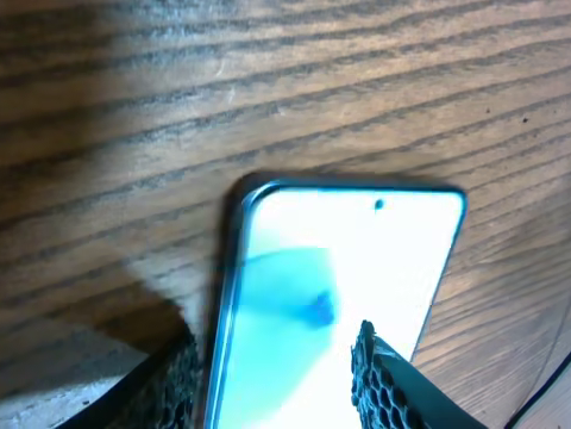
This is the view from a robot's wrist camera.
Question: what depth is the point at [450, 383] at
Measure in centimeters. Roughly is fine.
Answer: Close to 18cm.

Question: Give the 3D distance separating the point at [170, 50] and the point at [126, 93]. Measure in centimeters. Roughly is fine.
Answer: I get 1cm.

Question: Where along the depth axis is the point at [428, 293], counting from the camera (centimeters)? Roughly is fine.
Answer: I'd estimate 13cm.

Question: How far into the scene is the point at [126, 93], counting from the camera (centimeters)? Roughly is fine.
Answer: The depth is 7cm.

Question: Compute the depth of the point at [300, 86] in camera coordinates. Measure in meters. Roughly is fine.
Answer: 0.08m from the camera.

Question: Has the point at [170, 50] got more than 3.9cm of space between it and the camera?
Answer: yes

